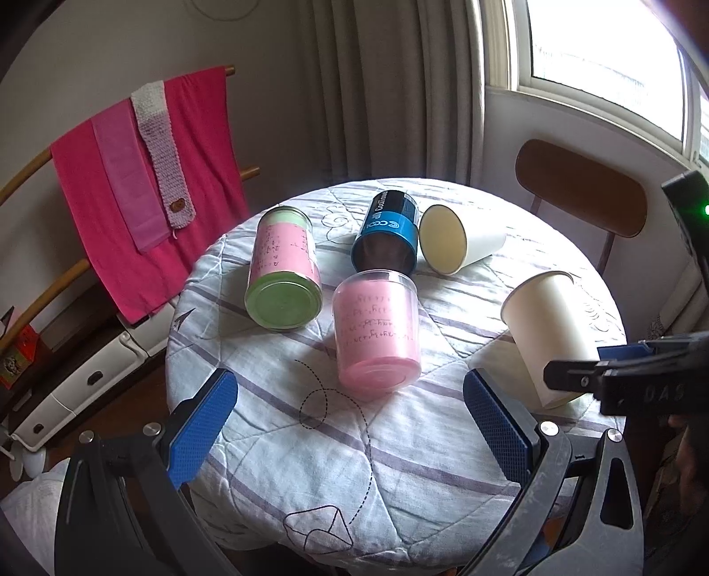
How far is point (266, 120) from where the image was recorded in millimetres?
1115

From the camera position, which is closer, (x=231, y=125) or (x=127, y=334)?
(x=127, y=334)

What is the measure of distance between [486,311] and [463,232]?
0.077m

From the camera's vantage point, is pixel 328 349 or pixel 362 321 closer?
pixel 362 321

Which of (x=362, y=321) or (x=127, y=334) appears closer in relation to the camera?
(x=362, y=321)

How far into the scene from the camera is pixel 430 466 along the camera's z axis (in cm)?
14.2

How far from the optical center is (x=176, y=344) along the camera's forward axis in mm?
238

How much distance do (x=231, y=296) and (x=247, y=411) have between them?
0.473 ft

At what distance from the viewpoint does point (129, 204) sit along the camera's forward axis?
0.688 metres

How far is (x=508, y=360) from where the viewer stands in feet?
0.632

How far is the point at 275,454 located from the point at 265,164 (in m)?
1.361

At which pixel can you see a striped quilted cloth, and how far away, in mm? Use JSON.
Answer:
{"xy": [399, 465], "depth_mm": 147}

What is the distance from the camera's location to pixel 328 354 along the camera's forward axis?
22.0 centimetres

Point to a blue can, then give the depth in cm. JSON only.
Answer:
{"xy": [387, 234], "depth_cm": 24.6}

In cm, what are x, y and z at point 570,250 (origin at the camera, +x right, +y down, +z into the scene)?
(32.3, -6.1, 29.5)

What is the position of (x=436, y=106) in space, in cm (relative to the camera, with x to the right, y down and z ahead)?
(28.4, -60.1, 70.0)

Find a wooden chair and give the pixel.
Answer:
[581, 186]

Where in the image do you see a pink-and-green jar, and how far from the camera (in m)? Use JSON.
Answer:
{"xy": [283, 270], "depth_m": 0.208}

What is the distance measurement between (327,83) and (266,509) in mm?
1343

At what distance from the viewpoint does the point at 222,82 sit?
2.341 feet

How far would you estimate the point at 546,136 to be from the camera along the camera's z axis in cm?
58.4

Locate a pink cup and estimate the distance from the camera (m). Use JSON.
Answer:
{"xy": [377, 332], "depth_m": 0.166}
